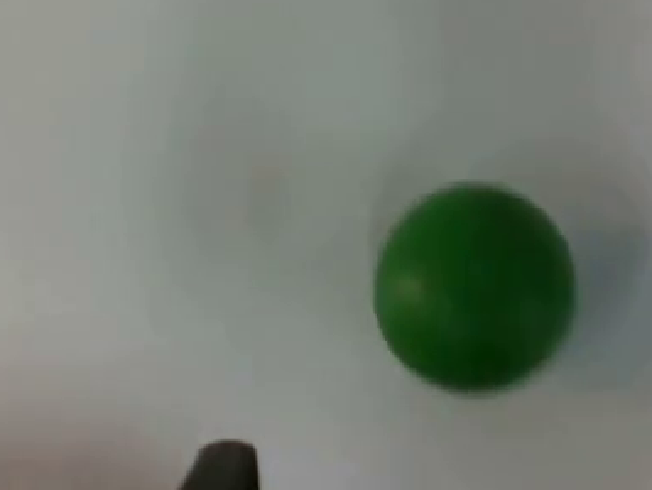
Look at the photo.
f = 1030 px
width (the green ball):
4.2 centimeters.
the green ball depth estimate:
20.5 centimeters.
